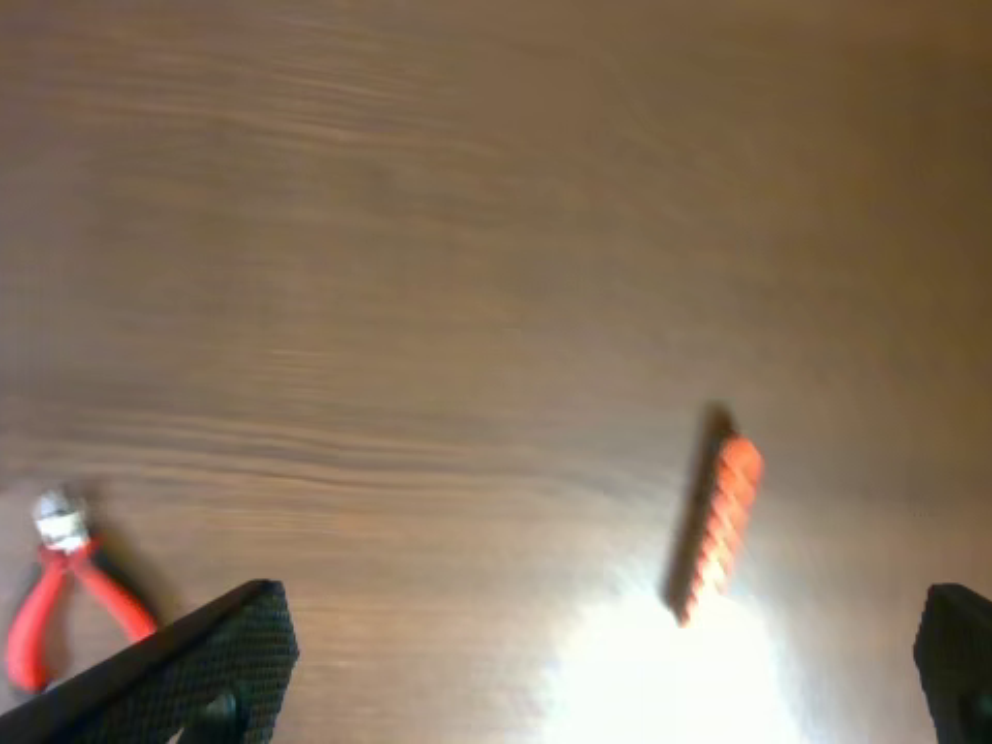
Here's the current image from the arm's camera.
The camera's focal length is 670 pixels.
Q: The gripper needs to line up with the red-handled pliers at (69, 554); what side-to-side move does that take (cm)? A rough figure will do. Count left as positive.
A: 26
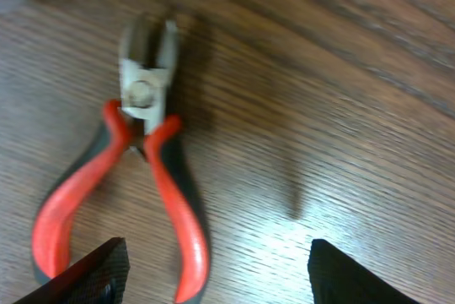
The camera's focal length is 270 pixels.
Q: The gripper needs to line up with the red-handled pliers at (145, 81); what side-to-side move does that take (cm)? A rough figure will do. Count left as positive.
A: 2
